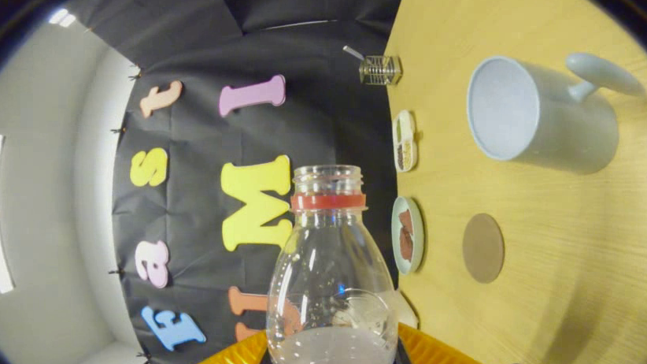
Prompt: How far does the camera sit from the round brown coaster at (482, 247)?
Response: Its depth is about 0.29 m.

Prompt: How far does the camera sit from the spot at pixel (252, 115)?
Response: Its depth is about 0.94 m.

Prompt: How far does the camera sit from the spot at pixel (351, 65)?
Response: Its depth is about 0.92 m.

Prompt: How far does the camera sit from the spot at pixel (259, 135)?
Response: Its depth is about 0.93 m.

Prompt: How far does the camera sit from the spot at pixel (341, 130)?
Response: Its depth is about 0.88 m.

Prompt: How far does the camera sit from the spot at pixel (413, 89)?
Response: Its depth is about 0.58 m.

